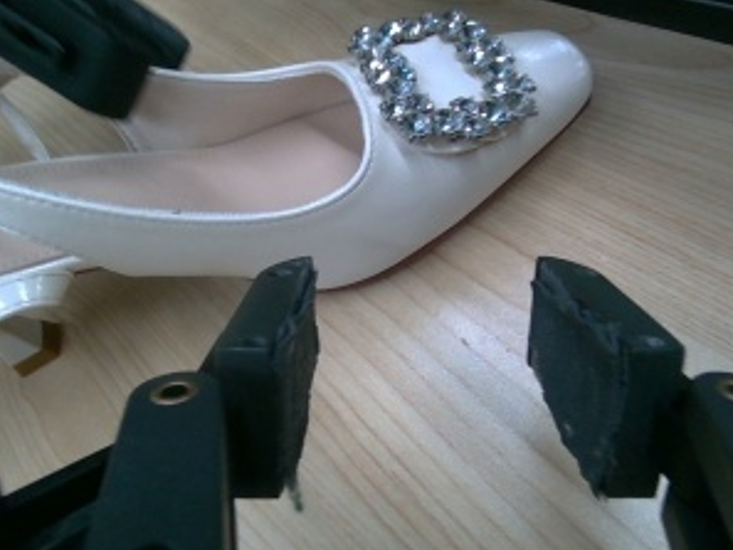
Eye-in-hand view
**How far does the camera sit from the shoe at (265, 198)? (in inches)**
~7.0 inches

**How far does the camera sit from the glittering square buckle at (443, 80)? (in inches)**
~5.8 inches

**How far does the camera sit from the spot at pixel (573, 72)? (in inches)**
~6.5 inches

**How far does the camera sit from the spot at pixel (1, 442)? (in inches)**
~7.1 inches

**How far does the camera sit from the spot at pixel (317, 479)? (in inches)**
~5.6 inches

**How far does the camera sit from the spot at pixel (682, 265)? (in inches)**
~5.5 inches

